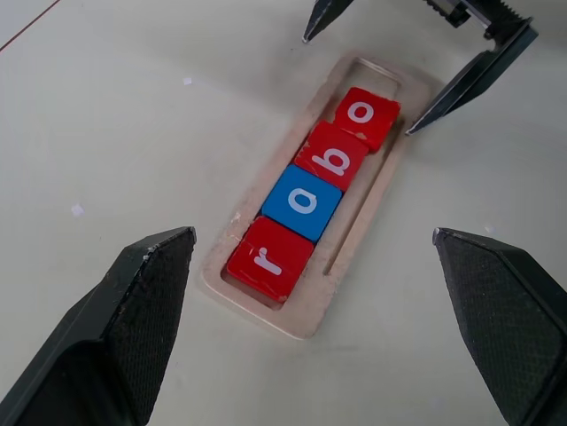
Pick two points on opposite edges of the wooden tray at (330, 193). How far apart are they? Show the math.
True span ≈ 6.1 cm
Opposite edges: (268, 162), (373, 215)
Apparent span = √((373 − 268)² + (215 − 162)²) = 118 px
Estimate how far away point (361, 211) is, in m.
0.18
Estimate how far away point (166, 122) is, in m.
0.19
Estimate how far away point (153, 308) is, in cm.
7.3
